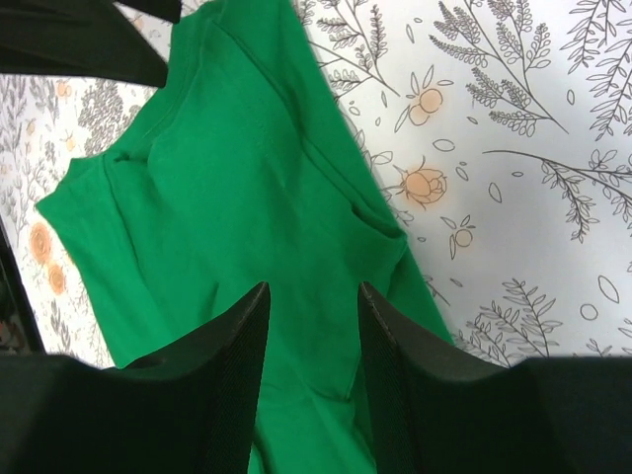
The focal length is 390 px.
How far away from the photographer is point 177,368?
0.069 meters

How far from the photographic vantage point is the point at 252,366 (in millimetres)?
107

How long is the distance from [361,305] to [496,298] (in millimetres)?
71

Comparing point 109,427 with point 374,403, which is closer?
point 109,427

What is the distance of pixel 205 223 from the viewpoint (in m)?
0.206

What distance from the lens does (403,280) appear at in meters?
0.182

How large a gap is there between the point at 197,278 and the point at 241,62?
12.6 cm

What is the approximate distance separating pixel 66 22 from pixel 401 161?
14.5 centimetres

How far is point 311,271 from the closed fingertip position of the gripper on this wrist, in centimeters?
4.7

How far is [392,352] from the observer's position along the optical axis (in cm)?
8.2

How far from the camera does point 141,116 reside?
0.863 feet

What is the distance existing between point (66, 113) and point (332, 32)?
0.253 metres

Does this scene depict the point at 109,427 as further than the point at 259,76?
No

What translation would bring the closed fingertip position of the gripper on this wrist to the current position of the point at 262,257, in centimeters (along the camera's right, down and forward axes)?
(-2.5, -1.1, 4.2)

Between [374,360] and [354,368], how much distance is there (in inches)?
3.28

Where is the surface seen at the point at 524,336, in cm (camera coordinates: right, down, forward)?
(8.8, 4.0, 16.3)

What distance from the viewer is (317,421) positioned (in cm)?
21.4

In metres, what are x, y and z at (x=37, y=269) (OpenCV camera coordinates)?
(-0.268, 0.027, 0.368)

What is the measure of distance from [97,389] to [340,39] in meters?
0.198

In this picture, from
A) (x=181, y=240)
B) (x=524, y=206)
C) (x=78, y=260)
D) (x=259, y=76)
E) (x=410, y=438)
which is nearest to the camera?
(x=410, y=438)

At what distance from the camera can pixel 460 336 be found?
0.579 ft

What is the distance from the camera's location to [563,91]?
150 mm

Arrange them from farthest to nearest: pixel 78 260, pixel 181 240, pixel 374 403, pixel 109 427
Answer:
pixel 78 260 > pixel 181 240 > pixel 374 403 > pixel 109 427

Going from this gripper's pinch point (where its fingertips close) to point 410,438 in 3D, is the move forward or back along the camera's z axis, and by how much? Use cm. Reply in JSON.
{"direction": "back", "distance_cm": 8.4}

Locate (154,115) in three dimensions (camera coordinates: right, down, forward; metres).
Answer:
(-0.108, -0.085, 0.258)

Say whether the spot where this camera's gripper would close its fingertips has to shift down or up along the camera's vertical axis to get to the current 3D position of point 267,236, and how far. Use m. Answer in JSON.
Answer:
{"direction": "up", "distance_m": 0.022}

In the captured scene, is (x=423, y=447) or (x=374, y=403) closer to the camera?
(x=423, y=447)
